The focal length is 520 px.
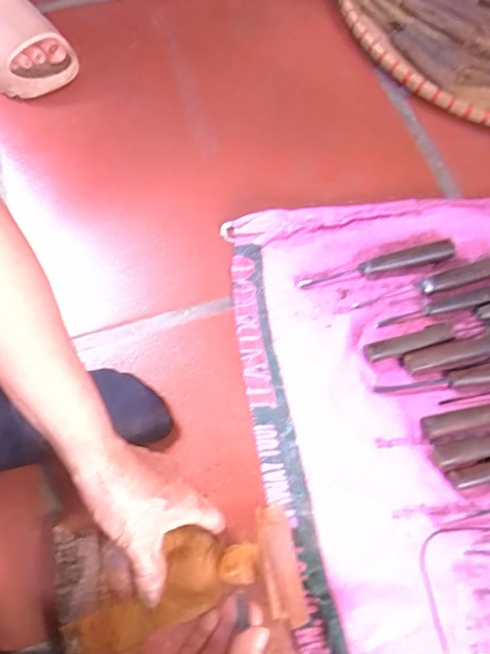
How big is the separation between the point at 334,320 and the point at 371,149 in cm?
25.5

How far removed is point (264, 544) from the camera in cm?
38.8

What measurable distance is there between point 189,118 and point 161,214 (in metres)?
0.125

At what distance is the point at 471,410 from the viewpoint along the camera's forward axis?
1.647ft

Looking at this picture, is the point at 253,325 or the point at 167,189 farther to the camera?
the point at 167,189

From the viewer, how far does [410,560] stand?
453mm

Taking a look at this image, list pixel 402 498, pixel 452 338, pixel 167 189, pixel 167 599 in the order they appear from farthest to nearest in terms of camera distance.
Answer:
pixel 167 189 > pixel 452 338 > pixel 402 498 > pixel 167 599

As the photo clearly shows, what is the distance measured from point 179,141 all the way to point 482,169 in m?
0.376

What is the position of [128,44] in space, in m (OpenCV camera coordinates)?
(-0.154, -0.375, 0.690)

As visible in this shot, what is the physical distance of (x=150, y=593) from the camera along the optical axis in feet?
1.232

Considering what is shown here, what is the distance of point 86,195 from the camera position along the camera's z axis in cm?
69.0

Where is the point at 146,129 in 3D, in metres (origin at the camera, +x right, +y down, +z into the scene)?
(-0.123, -0.248, 0.653)

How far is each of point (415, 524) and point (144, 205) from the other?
0.488m

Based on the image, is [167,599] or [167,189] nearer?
[167,599]

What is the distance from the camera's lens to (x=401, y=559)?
45.4 cm

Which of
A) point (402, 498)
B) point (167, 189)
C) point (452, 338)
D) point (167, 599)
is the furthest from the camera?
point (167, 189)

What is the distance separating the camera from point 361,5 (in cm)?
72.7

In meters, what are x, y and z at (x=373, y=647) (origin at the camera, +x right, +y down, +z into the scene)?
(0.104, 0.258, 0.420)

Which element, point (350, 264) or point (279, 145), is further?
point (279, 145)

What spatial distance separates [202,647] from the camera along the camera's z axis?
398mm

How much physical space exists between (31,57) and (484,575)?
2.413 ft

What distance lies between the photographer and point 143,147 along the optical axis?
25.84 inches

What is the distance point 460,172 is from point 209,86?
1.093ft
